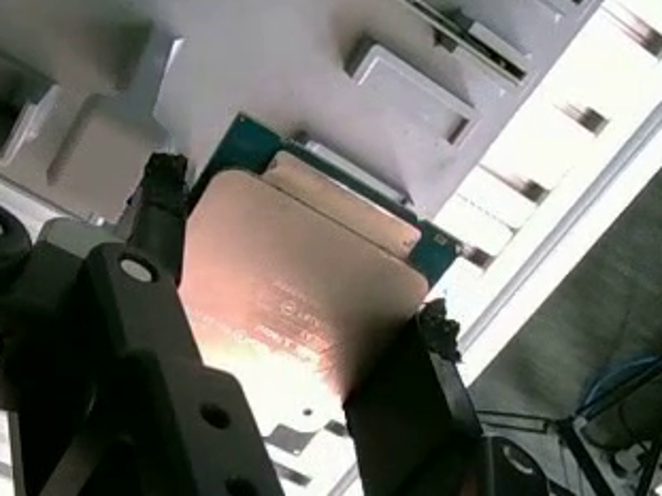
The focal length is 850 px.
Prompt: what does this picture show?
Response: a robot gripper holding a cpu over a grey surface with molded holders on it.

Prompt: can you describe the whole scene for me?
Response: a black two-fingered gripper is holding a computer processor with a metal lid and a green circuit board edge. behind it is a grey surface with raised holders and slots, with a bright white strip along its right side. past that there's a dark grey floor with some cables and black bars in the lower right.

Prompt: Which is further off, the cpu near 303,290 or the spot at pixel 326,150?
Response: The spot at pixel 326,150.

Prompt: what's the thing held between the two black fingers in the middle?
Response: a computer processor

